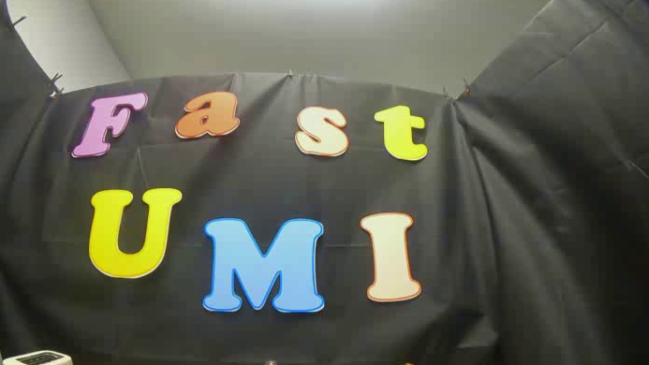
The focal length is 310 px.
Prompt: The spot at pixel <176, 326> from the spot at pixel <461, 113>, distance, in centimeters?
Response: Roughly 140.1 cm

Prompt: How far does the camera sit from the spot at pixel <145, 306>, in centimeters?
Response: Roughly 70.9 cm

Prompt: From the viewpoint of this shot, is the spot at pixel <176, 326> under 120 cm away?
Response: Yes

